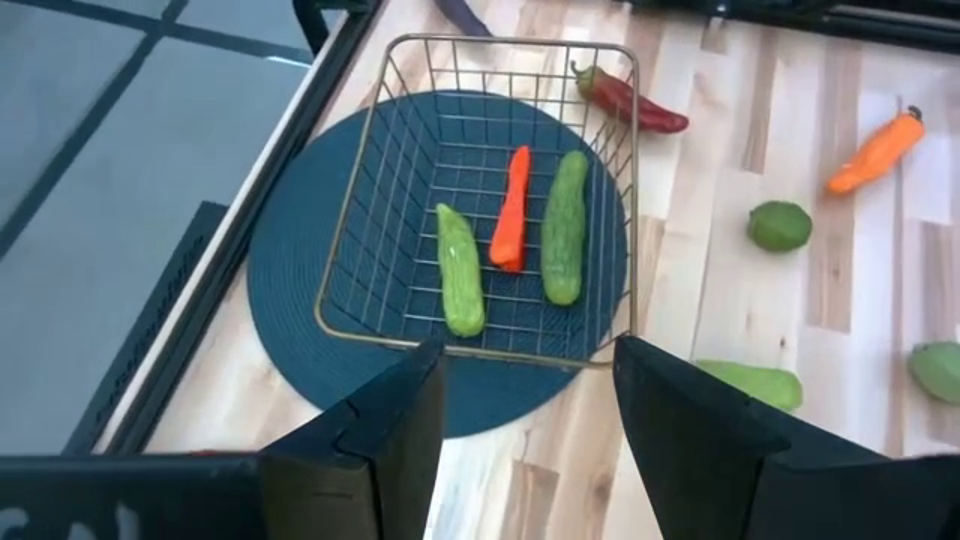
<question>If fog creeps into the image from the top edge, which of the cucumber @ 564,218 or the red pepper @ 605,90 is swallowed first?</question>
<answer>The red pepper.</answer>
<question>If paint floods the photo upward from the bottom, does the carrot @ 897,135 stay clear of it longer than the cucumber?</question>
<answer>Yes.</answer>
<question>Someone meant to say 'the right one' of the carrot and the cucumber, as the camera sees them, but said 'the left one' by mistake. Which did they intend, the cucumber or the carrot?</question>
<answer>The carrot.</answer>
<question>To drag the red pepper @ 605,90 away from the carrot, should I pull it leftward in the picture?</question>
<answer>Yes.</answer>
